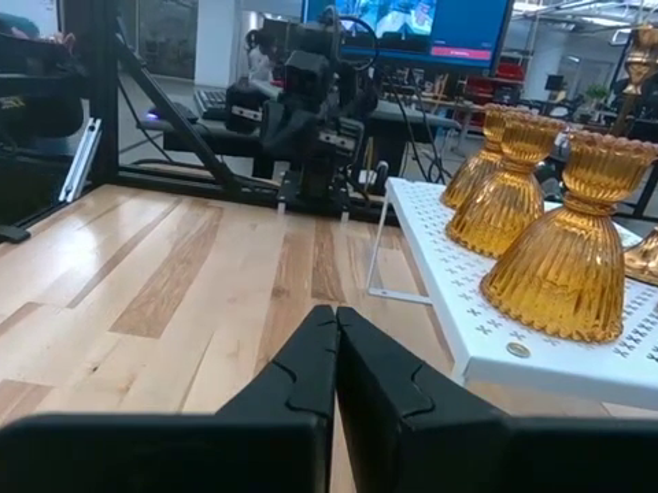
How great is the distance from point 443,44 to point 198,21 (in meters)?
3.826

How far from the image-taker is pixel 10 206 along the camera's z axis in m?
0.571

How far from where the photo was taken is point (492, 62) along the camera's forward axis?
97.1 centimetres

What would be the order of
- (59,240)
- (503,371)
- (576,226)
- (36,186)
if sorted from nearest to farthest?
1. (503,371)
2. (576,226)
3. (59,240)
4. (36,186)

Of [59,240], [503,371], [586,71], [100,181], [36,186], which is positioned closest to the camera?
[503,371]

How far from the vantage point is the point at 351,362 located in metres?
0.082

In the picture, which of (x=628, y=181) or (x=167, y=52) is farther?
(x=167, y=52)

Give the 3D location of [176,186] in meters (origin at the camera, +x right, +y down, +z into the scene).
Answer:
(-0.260, -0.101, 0.739)

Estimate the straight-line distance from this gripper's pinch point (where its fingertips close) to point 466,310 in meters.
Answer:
0.138

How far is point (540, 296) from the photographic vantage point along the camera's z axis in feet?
0.736

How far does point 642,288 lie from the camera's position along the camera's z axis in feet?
0.988

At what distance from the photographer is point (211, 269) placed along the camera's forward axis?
51.2 cm

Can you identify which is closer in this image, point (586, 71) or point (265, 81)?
point (265, 81)

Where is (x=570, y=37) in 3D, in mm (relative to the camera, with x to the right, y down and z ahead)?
(2078, -1806, 4021)

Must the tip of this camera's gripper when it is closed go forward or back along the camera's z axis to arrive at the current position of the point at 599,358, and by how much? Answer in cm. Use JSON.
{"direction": "forward", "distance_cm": 10.0}

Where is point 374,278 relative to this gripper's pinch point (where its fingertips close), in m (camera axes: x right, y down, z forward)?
(0.054, 0.021, 0.454)

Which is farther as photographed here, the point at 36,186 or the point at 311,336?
the point at 36,186

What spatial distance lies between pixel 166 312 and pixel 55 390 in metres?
0.128

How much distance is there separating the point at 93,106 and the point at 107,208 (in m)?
0.189

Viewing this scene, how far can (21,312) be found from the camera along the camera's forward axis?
0.371m

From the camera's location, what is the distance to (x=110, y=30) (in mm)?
645

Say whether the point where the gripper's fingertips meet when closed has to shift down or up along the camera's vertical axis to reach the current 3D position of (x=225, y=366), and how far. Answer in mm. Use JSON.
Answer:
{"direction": "down", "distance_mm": 79}

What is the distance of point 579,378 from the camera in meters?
0.194

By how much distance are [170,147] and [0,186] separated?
38.6cm

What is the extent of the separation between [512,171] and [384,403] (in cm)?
29.1

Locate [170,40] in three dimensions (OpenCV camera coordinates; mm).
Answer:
(-1517, -1973, 4155)

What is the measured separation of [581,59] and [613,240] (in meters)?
4.647
